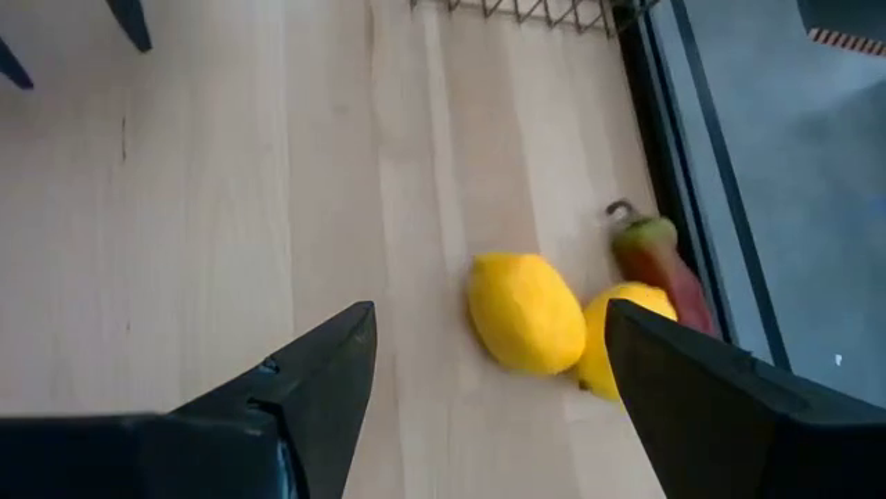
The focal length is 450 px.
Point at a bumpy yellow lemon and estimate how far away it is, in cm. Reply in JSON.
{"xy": [523, 305], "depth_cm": 21.2}
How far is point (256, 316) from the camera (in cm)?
20.9
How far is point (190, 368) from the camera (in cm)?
19.5
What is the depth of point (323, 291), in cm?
22.2
